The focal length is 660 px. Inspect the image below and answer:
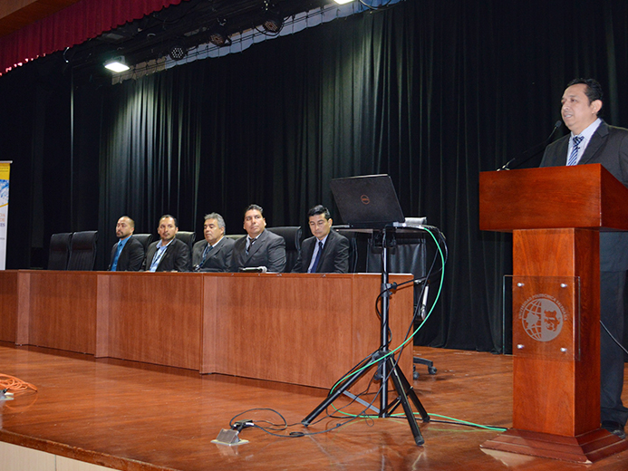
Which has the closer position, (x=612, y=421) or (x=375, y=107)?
(x=612, y=421)

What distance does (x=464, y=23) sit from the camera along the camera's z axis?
5611 mm

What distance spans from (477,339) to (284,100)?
3.16 meters

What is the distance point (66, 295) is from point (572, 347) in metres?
3.96

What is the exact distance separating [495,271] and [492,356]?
0.67m

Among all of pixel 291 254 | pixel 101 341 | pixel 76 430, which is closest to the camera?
pixel 76 430

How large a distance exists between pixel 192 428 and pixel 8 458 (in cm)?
65

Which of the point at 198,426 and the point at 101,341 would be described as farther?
the point at 101,341

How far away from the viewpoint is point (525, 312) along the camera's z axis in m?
2.23

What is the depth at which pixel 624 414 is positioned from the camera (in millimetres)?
2537

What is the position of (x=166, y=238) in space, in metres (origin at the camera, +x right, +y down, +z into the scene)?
(-1.37, 0.03, 6.11)

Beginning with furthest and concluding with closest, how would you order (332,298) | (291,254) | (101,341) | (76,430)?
1. (291,254)
2. (101,341)
3. (332,298)
4. (76,430)

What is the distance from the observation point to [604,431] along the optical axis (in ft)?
7.39

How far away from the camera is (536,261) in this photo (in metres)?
2.23

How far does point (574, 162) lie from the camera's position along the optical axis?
2.64 metres

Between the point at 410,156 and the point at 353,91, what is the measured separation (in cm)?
94

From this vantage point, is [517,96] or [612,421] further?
[517,96]

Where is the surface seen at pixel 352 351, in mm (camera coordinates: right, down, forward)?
(193, 581, 3332)

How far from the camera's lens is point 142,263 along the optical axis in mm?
6380

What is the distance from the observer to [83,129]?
27.6 ft

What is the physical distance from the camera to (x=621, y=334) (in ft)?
8.35

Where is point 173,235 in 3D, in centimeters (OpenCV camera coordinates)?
(-130, 0, 610)

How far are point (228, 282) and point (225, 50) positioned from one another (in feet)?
14.8
